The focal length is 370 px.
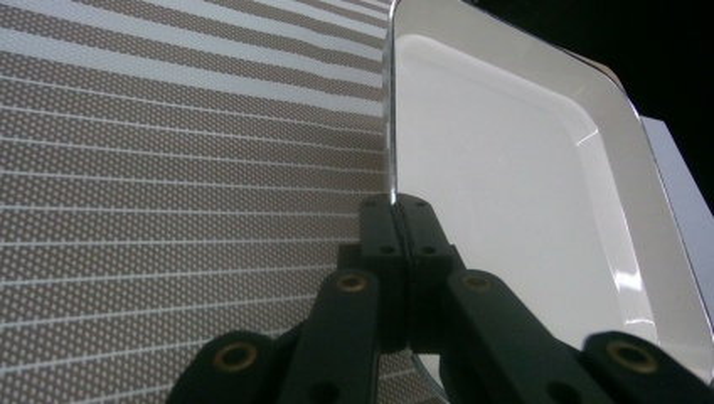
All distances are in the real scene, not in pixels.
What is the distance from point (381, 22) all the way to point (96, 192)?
20.9 cm

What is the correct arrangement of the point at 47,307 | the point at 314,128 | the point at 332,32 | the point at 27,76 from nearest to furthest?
1. the point at 47,307
2. the point at 27,76
3. the point at 314,128
4. the point at 332,32

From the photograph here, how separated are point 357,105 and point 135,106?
0.115 meters

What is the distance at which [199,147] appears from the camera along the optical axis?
16.0 cm

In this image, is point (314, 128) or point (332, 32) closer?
point (314, 128)

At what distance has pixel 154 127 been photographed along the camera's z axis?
0.154 m

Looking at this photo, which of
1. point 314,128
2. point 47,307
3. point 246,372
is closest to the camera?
point 246,372

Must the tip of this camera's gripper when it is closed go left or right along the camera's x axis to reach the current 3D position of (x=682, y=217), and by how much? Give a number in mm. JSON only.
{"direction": "right", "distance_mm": 334}

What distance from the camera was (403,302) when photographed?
0.080 meters

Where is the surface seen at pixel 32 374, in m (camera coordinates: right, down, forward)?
(-0.097, 0.052, 0.109)

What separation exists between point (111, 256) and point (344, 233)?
96mm

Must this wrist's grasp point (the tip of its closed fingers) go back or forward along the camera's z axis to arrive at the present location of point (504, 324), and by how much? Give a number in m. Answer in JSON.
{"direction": "back", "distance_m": 0.054}

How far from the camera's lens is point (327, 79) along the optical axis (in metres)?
0.212

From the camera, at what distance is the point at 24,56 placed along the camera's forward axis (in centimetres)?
14.1

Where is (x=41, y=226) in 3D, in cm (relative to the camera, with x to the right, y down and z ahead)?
(-10.8, 0.9, 12.4)

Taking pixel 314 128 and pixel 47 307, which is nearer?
pixel 47 307

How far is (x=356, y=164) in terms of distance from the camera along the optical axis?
7.81 inches

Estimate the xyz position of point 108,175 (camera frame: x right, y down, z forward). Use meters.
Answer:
(-0.095, -0.010, 0.139)

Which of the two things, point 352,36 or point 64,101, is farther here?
point 352,36

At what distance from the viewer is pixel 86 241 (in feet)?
0.420

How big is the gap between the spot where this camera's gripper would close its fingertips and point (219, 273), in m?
0.076

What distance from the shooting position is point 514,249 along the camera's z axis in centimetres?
15.7

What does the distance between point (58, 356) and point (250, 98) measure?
0.127 m

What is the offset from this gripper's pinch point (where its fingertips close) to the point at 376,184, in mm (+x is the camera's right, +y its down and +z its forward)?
(1, -16, 87)

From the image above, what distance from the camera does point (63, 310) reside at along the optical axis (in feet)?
0.387

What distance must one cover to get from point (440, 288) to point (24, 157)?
14.9 centimetres

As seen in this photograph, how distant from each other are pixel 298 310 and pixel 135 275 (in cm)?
6.4
